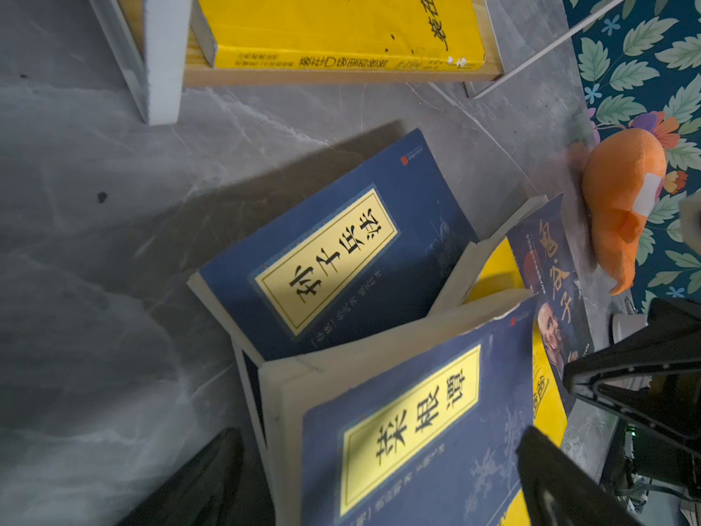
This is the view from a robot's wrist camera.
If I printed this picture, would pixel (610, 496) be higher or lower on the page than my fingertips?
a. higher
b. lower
b
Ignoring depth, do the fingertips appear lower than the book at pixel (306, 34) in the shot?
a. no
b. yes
b
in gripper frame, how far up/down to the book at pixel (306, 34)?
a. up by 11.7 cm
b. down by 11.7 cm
a
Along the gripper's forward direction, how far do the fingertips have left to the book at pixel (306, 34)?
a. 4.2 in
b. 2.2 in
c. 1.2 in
a
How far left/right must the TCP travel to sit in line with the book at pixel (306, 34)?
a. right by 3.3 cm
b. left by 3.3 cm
b
